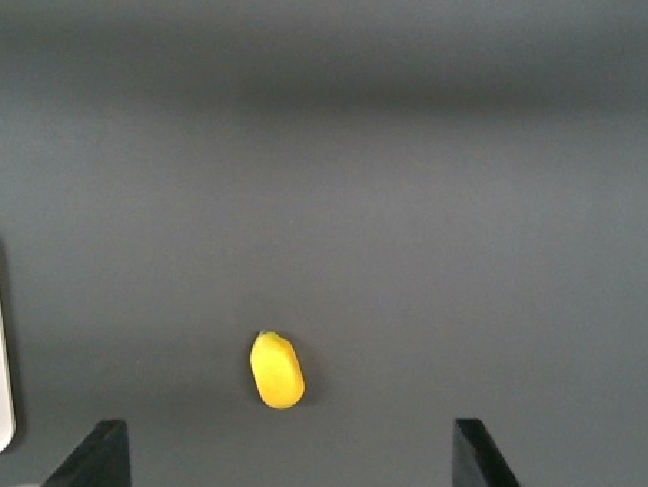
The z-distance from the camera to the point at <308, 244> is 60.3 centimetres.
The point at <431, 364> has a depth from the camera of 61.9 centimetres.
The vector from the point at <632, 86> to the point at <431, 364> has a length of 35.7 centimetres.
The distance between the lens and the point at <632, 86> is 58.5 centimetres.
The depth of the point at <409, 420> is 62.8 centimetres.
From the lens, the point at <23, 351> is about 62.1 centimetres away.
